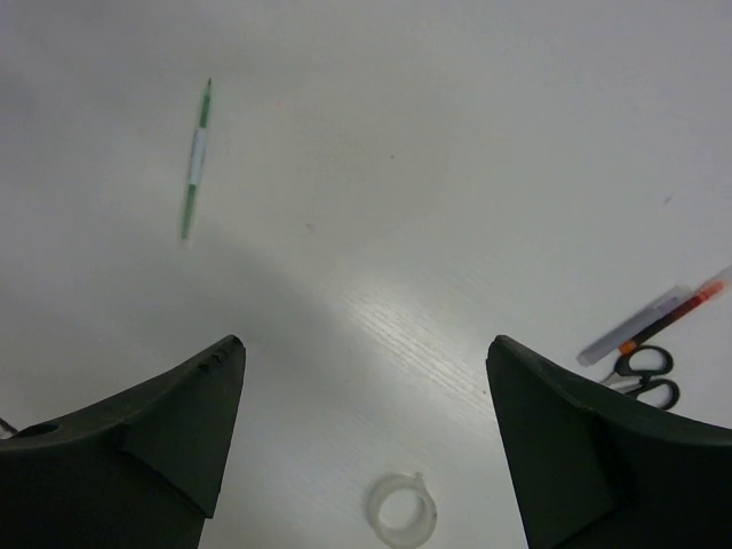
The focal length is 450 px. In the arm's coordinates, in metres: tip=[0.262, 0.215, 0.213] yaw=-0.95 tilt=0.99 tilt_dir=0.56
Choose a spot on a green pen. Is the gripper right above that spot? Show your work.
Green pen: pixel (201, 134)
Where the gripper would land: (346, 345)
Offset right in the picture ≈ -0.118 m
Offset up in the picture ≈ 0.173 m
Picture right, in the arm's axes = (cos(yaw), sin(yaw)) = (cos(-0.95), sin(-0.95)) = (0.582, -0.813)
Picture up, in the arm's axes = (-sin(yaw), cos(yaw)) = (0.813, 0.582)
Move = offset right × picture right + offset up × picture up = -0.118 × (0.582, -0.813) + 0.173 × (0.813, 0.582) = (0.072, 0.197) m
New position = tip + move = (0.262, 0.215) + (0.072, 0.197) = (0.334, 0.412) m
Distance to move = √(0.072² + 0.197²) = 0.210 m
Lined up (within 0.02 m)? 0.210 ≥ 0.02, so no
